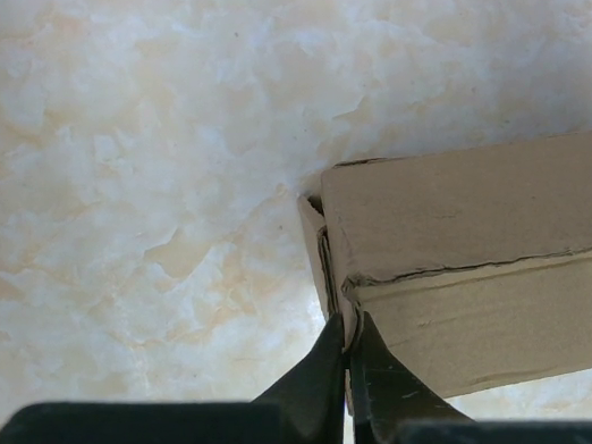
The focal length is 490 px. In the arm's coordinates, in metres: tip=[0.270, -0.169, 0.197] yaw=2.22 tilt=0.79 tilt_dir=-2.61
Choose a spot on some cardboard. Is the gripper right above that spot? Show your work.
Cardboard: pixel (555, 254)
Where the gripper would land: (317, 266)
Offset right in the image ≈ 0.064 m
Offset up in the image ≈ 0.021 m
Image right, in the arm's axes = (cos(yaw), sin(yaw)) = (cos(2.22), sin(2.22)) = (-0.605, 0.797)
Image up, in the arm's axes = (-sin(yaw), cos(yaw)) = (-0.797, -0.605)
Move = offset right × image right + offset up × image up = 0.064 × (-0.605, 0.797) + 0.021 × (-0.797, -0.605) = (-0.055, 0.038) m
New position = tip + move = (0.270, -0.169) + (-0.055, 0.038) = (0.215, -0.131) m
Length of the move = √((-0.055)² + 0.038²) = 0.067 m
Lined up (within 0.02 m)? 0.067 ≥ 0.02, so no
